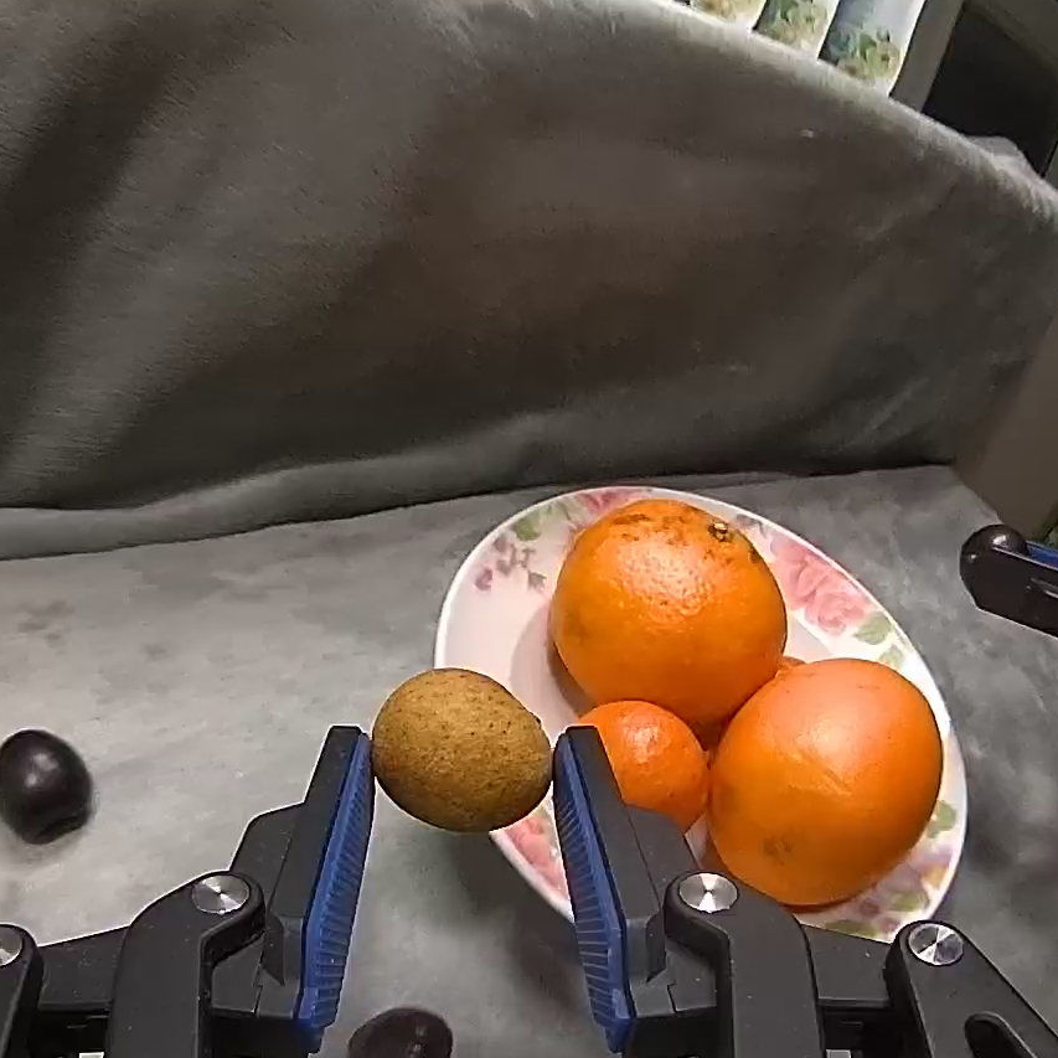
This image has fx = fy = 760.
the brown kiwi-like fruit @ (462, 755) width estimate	2.9 cm
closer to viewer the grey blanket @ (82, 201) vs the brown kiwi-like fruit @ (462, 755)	the brown kiwi-like fruit
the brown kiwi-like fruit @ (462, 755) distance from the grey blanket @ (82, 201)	17.7 cm
